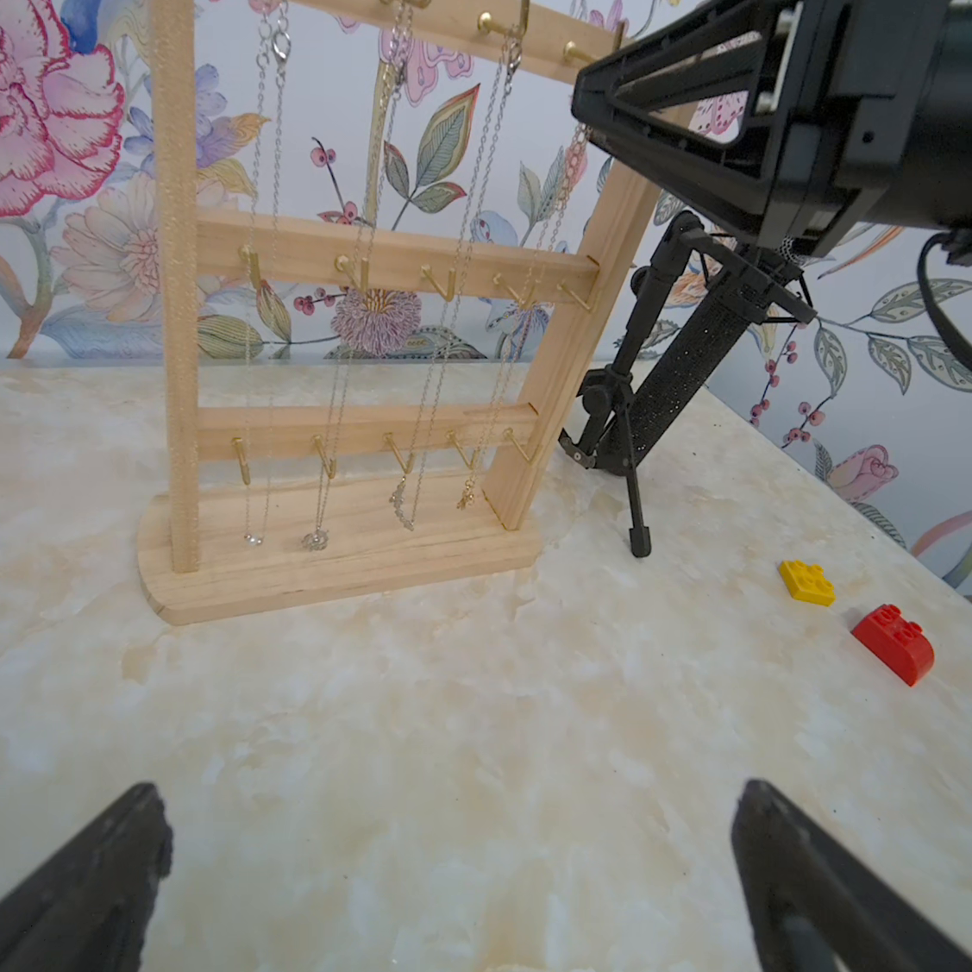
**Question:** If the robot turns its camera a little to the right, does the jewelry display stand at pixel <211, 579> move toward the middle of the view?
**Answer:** No.

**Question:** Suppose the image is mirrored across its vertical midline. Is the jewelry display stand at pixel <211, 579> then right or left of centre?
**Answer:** Right.

